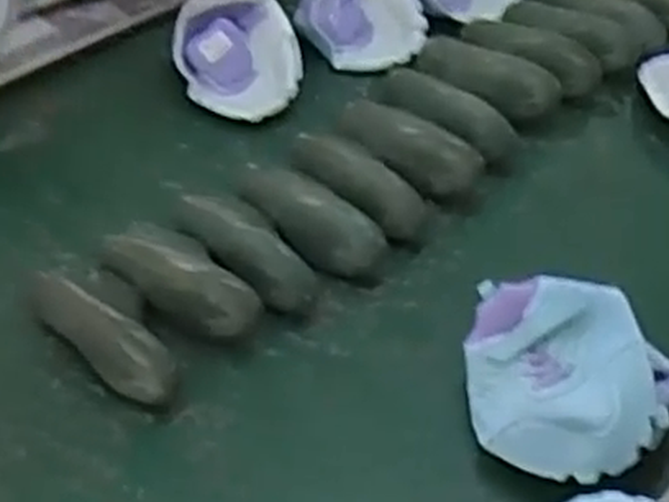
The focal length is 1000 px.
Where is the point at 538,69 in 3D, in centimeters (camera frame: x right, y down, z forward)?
(22.1, -19.6, 108.3)

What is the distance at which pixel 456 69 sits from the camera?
3.723 ft

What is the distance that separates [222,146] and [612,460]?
513 millimetres

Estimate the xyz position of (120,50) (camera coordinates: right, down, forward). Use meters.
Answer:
(-0.240, -0.226, 1.137)

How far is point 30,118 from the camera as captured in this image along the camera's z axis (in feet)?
3.476

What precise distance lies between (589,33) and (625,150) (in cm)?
19.1

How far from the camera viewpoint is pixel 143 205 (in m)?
0.970

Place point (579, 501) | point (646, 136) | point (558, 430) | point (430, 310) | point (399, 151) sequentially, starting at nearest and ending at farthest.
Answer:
point (579, 501), point (558, 430), point (430, 310), point (399, 151), point (646, 136)

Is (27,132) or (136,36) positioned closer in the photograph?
(27,132)

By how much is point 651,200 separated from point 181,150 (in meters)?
0.483

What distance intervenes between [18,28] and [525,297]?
0.672 metres

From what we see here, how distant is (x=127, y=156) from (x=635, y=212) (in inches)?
20.22

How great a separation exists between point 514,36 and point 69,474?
2.309ft

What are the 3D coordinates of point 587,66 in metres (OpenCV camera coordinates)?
(0.284, -0.207, 1.121)

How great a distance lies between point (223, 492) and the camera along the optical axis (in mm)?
759

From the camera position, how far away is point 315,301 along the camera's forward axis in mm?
891

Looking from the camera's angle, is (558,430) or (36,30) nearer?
(558,430)

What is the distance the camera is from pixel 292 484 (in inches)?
30.22

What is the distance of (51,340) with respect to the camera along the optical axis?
856 millimetres

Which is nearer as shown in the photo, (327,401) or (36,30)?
(327,401)

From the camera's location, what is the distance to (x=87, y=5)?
47.60 inches

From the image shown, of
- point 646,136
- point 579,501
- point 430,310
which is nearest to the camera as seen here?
point 579,501

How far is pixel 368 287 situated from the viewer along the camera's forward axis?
3.069 ft
